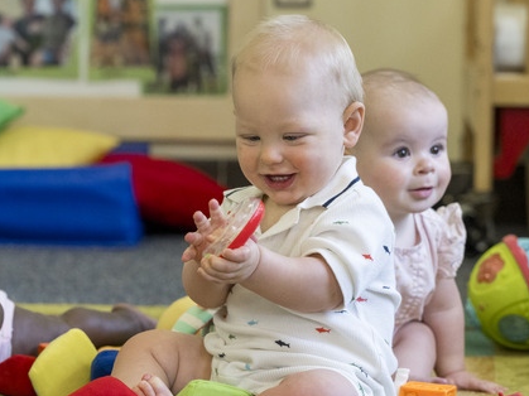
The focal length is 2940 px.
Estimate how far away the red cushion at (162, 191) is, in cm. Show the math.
Edge pixels: (98, 162), (222, 194)
Physical span ≈ 21.6 cm
Apparent span = sqrt((222 - 98)^2 + (194 - 162)^2) = 128 px
Distance from the camera = focal length * physical span / apparent span = 2940 * 21.6 / 128 = 496.1 cm
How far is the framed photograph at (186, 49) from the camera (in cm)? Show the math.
Edge pixels: (186, 5), (186, 93)
Physical span ≈ 17.1 cm
Apparent span = 93 - 5 = 88 px
Distance from the camera = focal length * physical span / apparent span = 2940 * 17.1 / 88 = 571.3 cm
